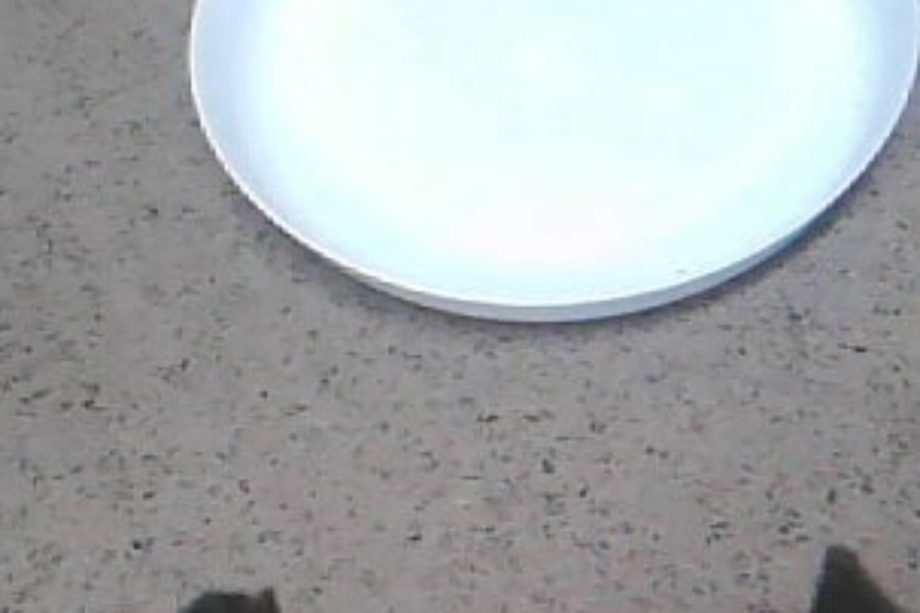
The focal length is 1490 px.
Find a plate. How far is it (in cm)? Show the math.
Location: (551, 47)
Edge pixels: (192, 48), (918, 48)
Span in the image = 918 - 192 = 726 px
Physical span: about 18.0 cm
Depth = focal length * physical span / span in the image = 1490 * 18.0 / 726 = 36.9 cm
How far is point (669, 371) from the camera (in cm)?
33.7
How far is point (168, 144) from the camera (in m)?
0.39
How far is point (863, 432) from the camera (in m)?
0.33
